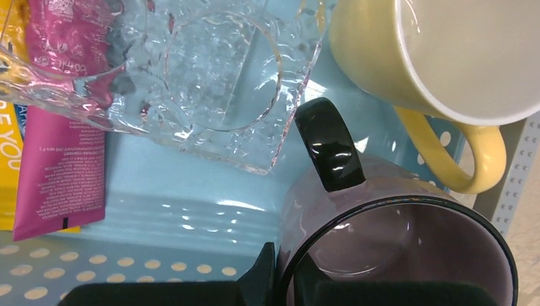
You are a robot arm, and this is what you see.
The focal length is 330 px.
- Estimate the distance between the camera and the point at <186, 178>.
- 20.5 cm
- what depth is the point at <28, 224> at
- 15.7 cm
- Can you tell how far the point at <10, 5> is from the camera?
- 15.5 cm
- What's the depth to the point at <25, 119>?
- 16.5 cm
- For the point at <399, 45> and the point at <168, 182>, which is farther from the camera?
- The point at <168, 182>
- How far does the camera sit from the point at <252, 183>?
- 21.1 cm
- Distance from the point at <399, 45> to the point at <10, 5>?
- 16.9 cm
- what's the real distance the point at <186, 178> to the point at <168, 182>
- 1.1 cm
